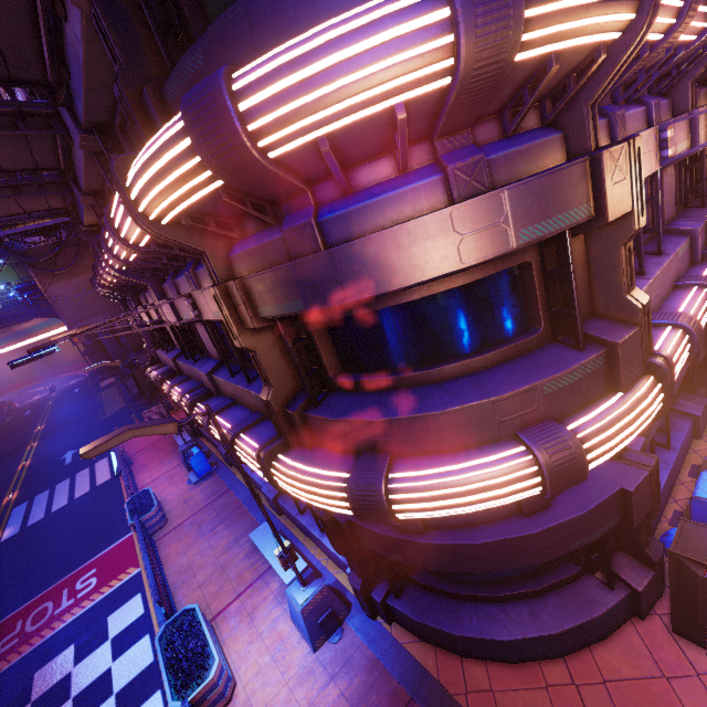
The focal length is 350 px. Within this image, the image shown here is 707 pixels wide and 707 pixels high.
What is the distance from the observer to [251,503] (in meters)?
12.9

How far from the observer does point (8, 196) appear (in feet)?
38.2

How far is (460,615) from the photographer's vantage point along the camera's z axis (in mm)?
6586

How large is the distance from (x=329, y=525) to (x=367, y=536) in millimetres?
802

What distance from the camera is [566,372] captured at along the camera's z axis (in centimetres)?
444

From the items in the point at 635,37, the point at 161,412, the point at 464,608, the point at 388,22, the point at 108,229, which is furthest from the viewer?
the point at 161,412

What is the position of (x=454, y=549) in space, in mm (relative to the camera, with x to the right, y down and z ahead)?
(1573, 3051, 5500)

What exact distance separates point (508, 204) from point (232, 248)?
3807 mm

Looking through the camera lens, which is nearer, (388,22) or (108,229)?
(388,22)

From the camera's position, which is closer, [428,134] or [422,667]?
[428,134]

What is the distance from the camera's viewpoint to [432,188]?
3936 millimetres

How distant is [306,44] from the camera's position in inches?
112

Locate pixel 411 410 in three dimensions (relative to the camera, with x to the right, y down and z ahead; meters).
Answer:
(0.78, 0.77, 4.76)

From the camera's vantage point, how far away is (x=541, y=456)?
4184 millimetres

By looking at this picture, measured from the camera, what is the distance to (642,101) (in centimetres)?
614

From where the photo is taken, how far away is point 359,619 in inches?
309

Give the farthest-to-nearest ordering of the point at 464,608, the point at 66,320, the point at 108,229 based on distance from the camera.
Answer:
the point at 66,320 → the point at 464,608 → the point at 108,229

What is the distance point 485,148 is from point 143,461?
2187 centimetres

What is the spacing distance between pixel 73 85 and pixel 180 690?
12.2 m

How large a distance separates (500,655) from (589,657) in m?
1.43

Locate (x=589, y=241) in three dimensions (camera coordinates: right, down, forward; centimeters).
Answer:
(312, -148, 468)

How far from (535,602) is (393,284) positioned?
6.39 metres

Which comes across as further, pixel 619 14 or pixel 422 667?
pixel 422 667
